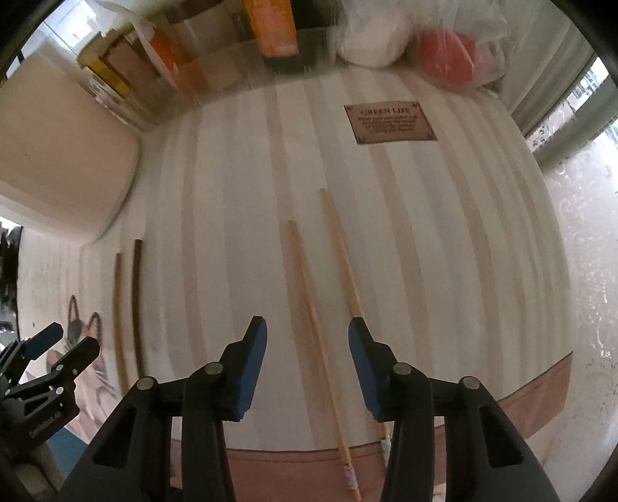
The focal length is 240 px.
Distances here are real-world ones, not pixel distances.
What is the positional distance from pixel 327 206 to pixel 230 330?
123 mm

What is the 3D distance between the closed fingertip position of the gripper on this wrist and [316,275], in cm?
5.8

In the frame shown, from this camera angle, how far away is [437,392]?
0.068 m

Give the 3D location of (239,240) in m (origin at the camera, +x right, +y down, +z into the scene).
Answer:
(-0.055, -0.021, 0.184)

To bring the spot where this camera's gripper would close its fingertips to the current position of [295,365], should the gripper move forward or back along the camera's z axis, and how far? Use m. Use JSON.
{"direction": "forward", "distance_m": 0.041}

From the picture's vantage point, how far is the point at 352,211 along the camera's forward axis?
0.186 m

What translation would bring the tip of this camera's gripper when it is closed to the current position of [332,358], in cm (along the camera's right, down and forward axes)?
(1.6, 3.2, 4.0)

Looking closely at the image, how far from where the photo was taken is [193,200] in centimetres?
19.1

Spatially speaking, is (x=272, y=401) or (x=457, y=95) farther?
(x=457, y=95)

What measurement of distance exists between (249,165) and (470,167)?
222mm

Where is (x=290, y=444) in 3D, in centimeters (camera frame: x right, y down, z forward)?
(-1.6, 14.7, 15.8)

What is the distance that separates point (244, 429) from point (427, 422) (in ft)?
0.547

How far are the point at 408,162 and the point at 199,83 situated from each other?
0.241 m

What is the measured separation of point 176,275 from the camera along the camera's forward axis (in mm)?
180

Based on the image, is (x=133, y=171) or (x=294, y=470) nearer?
(x=294, y=470)

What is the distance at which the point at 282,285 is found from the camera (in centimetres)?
17.8

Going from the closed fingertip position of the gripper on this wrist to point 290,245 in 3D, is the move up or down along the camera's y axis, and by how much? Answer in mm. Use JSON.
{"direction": "up", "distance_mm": 53}

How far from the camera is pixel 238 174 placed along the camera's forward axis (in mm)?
194

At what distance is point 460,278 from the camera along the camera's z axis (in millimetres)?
177

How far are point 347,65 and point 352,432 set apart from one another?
1.257 ft

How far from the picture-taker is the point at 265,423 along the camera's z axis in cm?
16.1

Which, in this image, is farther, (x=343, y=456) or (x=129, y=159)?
(x=129, y=159)

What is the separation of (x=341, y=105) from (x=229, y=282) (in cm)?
20.3

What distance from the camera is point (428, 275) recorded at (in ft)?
0.582

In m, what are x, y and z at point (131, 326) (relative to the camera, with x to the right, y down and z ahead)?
(-0.167, 0.056, 0.174)
